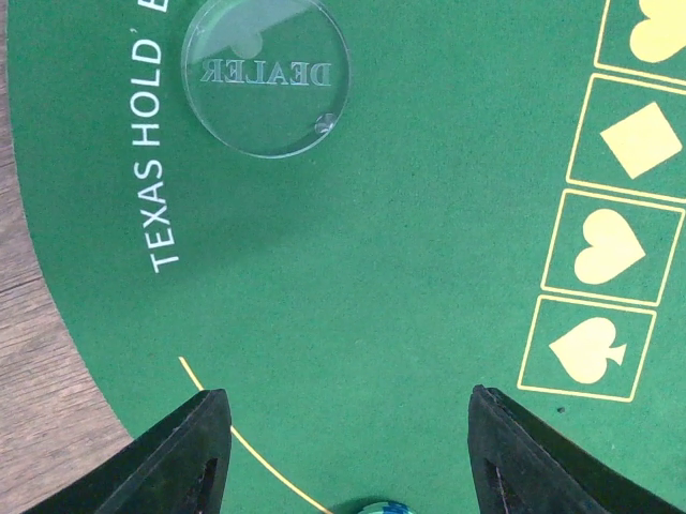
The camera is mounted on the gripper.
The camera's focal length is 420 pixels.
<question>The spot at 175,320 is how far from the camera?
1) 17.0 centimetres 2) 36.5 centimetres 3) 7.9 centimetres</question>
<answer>1) 17.0 centimetres</answer>
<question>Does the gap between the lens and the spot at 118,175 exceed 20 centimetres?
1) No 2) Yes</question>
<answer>1) No</answer>
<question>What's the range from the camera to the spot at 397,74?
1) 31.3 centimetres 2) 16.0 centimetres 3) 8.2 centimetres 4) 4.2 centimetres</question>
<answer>2) 16.0 centimetres</answer>
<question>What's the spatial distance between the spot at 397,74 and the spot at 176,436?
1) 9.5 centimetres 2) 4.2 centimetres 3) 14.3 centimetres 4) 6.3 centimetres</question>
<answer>3) 14.3 centimetres</answer>
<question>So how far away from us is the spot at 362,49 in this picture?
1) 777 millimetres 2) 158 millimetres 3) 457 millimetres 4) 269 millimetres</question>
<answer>2) 158 millimetres</answer>
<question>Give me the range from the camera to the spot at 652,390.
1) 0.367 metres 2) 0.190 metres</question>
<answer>2) 0.190 metres</answer>
